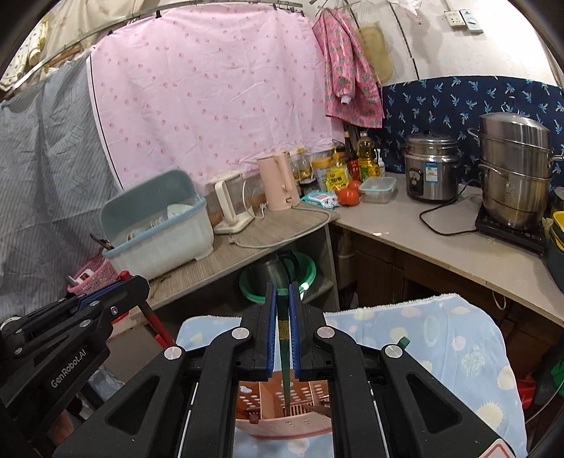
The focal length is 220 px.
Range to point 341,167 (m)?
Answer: 0.959 metres
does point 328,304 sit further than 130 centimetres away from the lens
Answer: nope
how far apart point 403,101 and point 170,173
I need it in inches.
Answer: 43.8 inches
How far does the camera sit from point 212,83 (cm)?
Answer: 74.2 centimetres
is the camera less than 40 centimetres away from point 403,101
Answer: nope
